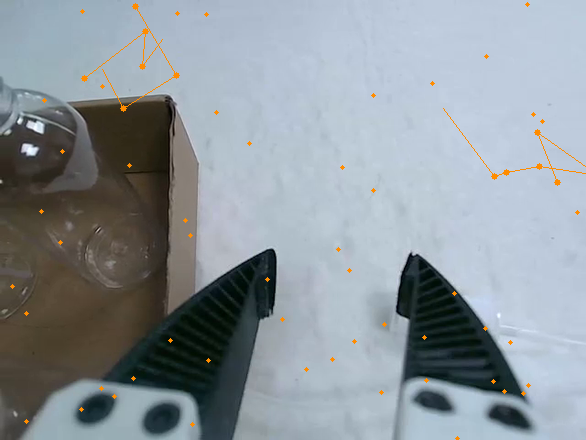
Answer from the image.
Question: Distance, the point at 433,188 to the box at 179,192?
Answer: 5.3 in or so.

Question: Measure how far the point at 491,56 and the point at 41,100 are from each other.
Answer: Looks like 10.3 in.

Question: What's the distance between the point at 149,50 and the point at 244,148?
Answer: I'd say 4.3 in.

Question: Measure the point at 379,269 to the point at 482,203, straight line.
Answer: ~2.7 in

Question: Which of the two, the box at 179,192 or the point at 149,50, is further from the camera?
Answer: The point at 149,50 is more distant.

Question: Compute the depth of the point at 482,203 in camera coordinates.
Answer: That's 8.7 in.

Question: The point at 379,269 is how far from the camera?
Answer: Somewhere near 8.1 in.

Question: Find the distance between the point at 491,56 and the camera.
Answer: Approximately 10.8 in.

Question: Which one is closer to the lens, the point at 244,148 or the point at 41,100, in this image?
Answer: That's the point at 41,100.

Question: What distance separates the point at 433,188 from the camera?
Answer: Its depth is about 8.9 in.

